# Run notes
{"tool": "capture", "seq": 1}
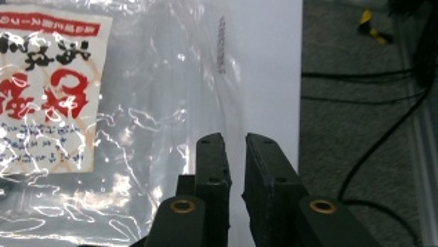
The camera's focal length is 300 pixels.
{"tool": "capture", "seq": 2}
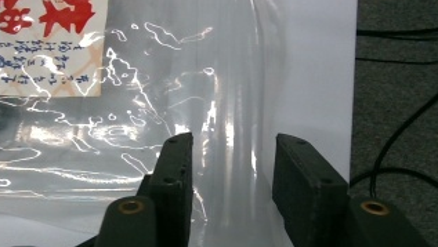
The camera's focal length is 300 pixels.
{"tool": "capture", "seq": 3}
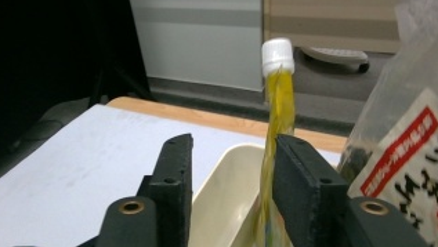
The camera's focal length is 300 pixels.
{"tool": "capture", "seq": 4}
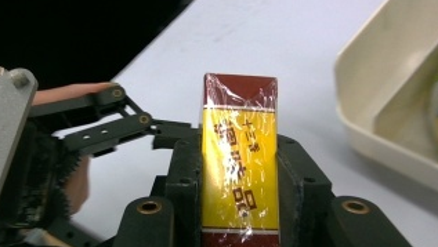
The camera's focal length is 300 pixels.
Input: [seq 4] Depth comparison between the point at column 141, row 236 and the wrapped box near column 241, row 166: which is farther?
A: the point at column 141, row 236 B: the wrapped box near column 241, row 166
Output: B
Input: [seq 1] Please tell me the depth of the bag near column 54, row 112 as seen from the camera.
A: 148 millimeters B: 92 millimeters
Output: A
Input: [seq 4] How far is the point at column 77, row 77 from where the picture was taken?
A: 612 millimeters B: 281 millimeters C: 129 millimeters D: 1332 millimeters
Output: D
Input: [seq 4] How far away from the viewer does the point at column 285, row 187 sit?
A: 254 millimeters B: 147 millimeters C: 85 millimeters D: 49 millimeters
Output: C
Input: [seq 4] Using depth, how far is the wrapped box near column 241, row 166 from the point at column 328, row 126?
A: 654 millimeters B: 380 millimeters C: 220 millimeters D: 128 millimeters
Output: C
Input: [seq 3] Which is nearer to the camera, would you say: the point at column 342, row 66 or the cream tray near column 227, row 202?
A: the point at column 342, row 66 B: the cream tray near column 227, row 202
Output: B
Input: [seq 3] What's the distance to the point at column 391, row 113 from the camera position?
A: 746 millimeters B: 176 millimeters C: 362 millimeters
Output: B
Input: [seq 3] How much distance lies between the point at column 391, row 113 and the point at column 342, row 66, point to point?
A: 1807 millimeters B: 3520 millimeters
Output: A
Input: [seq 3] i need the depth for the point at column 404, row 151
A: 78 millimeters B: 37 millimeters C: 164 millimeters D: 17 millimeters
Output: C
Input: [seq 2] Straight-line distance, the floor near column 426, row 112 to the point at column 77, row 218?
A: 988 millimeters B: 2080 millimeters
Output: A
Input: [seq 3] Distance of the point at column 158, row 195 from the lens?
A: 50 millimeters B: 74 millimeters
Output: B
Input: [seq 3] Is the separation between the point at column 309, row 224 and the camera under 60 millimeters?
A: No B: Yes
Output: A
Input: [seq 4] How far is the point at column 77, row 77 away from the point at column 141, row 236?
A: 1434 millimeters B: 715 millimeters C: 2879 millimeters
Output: A
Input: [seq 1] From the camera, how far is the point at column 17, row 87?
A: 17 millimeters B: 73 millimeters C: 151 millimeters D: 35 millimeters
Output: C
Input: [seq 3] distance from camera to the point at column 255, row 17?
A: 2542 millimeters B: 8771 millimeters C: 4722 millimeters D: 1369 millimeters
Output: D
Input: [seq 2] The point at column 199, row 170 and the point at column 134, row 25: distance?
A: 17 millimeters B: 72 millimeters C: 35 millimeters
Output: B
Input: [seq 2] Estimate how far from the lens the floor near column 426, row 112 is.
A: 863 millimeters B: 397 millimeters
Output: A
